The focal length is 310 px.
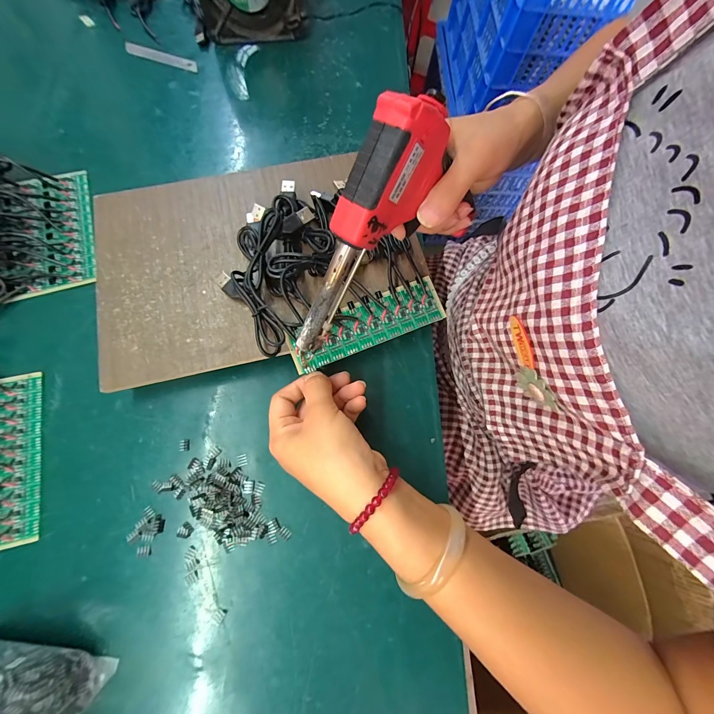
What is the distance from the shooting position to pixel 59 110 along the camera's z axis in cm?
36.4

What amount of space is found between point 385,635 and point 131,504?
0.763 feet

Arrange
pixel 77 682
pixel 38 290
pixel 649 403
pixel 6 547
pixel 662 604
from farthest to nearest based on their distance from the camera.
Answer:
1. pixel 662 604
2. pixel 38 290
3. pixel 6 547
4. pixel 77 682
5. pixel 649 403

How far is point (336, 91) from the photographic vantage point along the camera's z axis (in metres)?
0.40

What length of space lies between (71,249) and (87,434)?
0.627 feet

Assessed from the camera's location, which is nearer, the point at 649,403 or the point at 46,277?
the point at 649,403

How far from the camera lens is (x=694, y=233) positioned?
141mm

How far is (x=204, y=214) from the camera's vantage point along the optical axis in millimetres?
304

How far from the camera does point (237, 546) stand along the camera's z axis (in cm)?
25.4

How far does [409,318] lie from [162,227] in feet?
0.82

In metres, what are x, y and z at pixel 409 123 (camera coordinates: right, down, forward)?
(0.028, -0.125, 0.166)

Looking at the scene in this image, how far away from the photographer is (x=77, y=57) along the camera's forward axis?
40.1 centimetres

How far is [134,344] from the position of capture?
26.6 cm

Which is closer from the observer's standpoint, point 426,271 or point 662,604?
point 426,271

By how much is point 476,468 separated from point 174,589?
0.32m

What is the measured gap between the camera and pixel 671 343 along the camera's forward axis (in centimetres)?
14.1

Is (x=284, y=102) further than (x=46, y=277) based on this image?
Yes

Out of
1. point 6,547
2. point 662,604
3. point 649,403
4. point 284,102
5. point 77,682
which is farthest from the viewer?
point 662,604

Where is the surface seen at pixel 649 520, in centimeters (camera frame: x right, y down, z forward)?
(14.8, 8.2, 15.6)

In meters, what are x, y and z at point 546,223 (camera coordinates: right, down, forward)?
(0.122, -0.086, 0.200)

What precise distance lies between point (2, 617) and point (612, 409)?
452mm

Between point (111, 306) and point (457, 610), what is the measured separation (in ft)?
1.15

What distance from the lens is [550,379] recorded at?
0.21 metres
